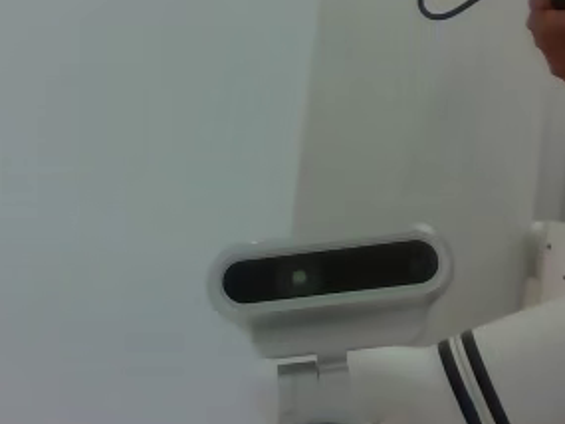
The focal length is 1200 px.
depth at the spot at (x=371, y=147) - 1801 millimetres
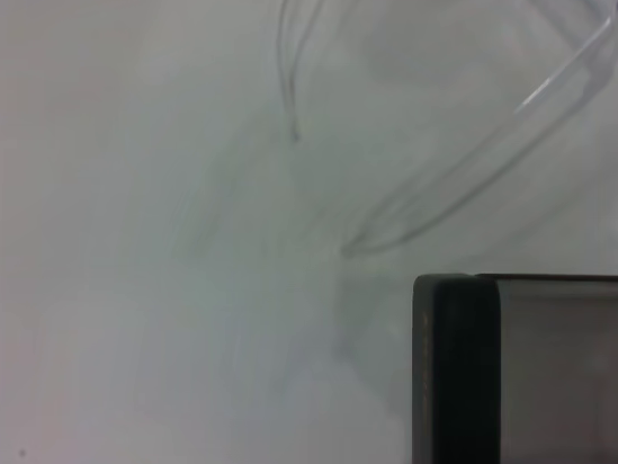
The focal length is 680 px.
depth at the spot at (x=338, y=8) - 326 millimetres
